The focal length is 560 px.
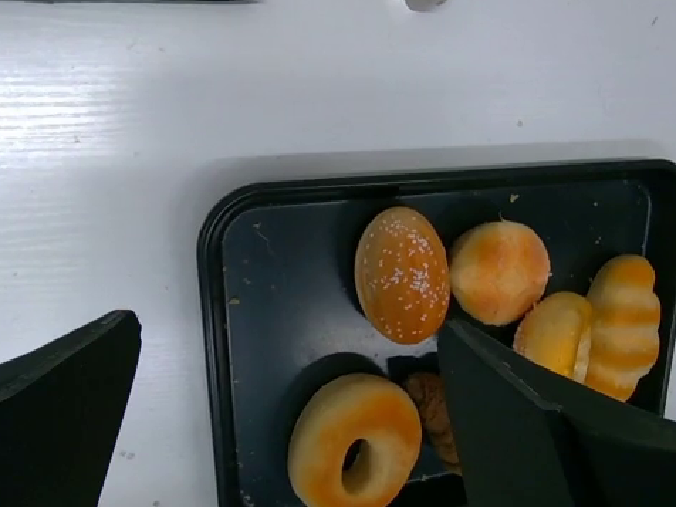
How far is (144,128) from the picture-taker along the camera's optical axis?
0.949ft

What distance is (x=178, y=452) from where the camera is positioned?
0.337m

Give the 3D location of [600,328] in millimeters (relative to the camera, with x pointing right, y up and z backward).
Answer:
(183, -53, -397)

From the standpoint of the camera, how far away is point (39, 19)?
26.2cm

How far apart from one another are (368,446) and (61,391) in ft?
0.900

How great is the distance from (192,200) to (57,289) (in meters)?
0.087

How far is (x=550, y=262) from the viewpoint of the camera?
0.395 meters

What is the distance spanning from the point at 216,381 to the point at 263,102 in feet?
0.527

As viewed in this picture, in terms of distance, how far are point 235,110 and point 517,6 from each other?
184 mm

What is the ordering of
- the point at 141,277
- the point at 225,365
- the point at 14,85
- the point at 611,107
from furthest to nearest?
1. the point at 611,107
2. the point at 225,365
3. the point at 141,277
4. the point at 14,85

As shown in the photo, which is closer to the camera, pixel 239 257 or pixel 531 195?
pixel 239 257

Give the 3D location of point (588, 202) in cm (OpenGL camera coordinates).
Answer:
(17.4, 3.5, -39.6)

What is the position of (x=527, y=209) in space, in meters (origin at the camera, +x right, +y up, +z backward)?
(0.126, 0.029, -0.380)

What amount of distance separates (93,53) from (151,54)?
0.028 m

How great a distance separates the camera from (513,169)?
13.73 inches

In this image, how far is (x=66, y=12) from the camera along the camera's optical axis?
0.265m

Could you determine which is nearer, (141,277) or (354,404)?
(141,277)

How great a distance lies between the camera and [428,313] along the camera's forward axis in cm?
32.1

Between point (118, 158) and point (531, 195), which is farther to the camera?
point (531, 195)

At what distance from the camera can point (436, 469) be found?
40.4cm

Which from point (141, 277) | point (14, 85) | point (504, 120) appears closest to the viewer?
point (14, 85)

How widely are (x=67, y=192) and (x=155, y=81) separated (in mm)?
74

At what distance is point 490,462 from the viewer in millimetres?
109
